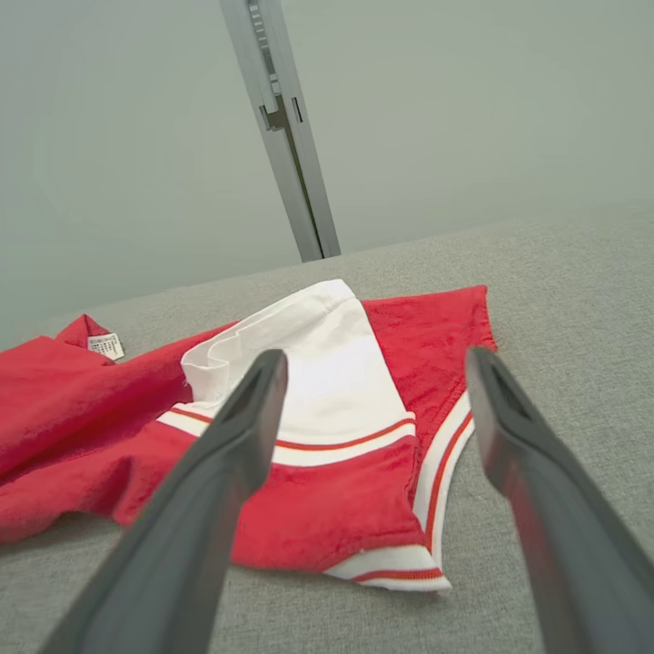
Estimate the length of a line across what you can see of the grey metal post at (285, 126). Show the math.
True span: about 7.6 cm
Endpoints: (260, 132), (308, 121)
Span in the image = sqrt((308 - 260)^2 + (132 - 121)^2) = 49 px
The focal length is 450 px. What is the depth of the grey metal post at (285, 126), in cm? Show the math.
Depth = focal length * true span / span in the image = 450 * 7.6 / 49 = 69.8 cm
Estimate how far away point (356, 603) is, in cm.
18.8
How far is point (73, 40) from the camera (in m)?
0.611
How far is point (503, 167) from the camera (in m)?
0.716
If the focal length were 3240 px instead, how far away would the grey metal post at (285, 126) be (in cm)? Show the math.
Depth = focal length * true span / span in the image = 3240 * 7.6 / 49 = 502.5 cm
